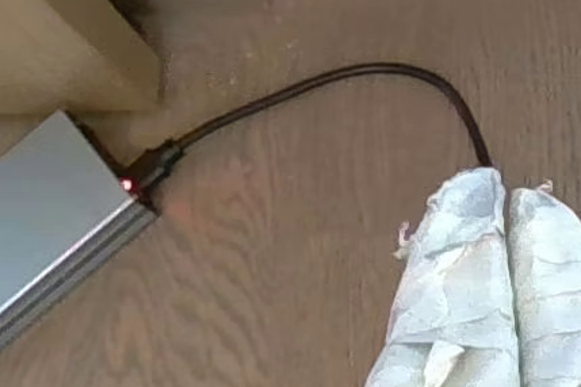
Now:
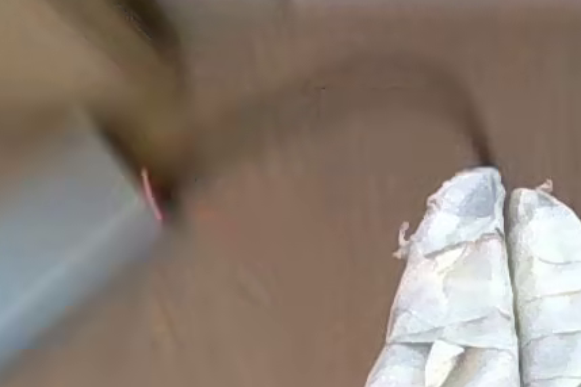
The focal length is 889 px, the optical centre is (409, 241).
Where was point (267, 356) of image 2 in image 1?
[250, 362]
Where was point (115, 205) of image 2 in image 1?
[94, 202]
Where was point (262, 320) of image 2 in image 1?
[244, 324]
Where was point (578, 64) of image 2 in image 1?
[577, 60]
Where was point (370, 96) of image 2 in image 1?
[360, 93]
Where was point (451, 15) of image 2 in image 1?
[445, 10]
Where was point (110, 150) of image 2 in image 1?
[87, 145]
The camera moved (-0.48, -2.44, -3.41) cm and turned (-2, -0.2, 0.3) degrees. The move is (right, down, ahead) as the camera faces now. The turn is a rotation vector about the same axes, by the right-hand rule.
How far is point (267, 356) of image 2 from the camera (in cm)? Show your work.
In image 1: (250, 362)
Lens distortion: small
Without the rotation = (250, 362) rotated by (2, 0.2, -0.3) degrees = (254, 331)
Parallax in y = 331 - 356 = -25 px
Pixels from centre = 331 - 241 = 90 px
Depth = (focal length * move down - pixels from centre * move ahead) / parallax = (889 * (-2.44) - 90 * (-3.41)) / (-25) = (-2169.16 - (-306.9)) / (-25) = -1862.26 / (-25) = 74.5 cm
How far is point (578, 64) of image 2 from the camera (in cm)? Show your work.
In image 1: (577, 60)
Lens distortion: small
Without the rotation = (577, 60) rotated by (2, 0.2, -0.3) degrees = (580, 26)
Parallax in y = 26 - 64 = -38 px
Pixels from centre = 26 - 241 = -215 px
Depth = (focal length * move down - pixels from centre * move ahead) / parallax = (889 * (-2.44) - (-215) * (-3.41)) / (-38) = (-2169.16 - 733.15) / (-38) = -2902.31 / (-38) = 76.4 cm
